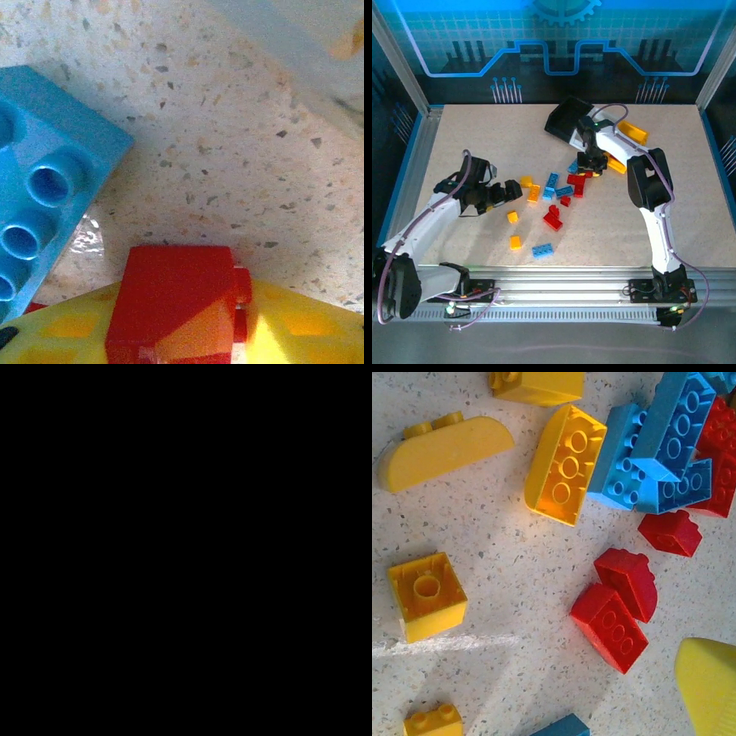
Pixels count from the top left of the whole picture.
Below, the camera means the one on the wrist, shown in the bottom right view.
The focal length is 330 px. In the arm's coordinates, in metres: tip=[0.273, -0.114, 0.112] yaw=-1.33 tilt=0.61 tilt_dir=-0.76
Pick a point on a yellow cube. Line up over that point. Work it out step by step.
Yellow cube: pixel (426, 595)
Where the gripper would land: (423, 574)
Gap right in the image ≈ 0.001 m
Gap up in the image ≈ -0.010 m
Image right, in the arm's axes = (cos(yaw), sin(yaw)) = (cos(-1.33), sin(-1.33)) = (0.238, -0.971)
Image up, in the arm's axes = (-sin(yaw), cos(yaw)) = (0.971, 0.238)
Move = gap right · image right + gap up · image up = 0.001 · (0.238, -0.971) + (-0.010) · (0.971, 0.238) = (-0.009, -0.003) m
New position = tip + move = (0.273, -0.114) + (-0.009, -0.003) = (0.264, -0.117) m
Distance to move = √((-0.009)² + (-0.003)²) = 0.009 m
Already lined up (within 0.02 m)? 0.009 < 0.02, so yes
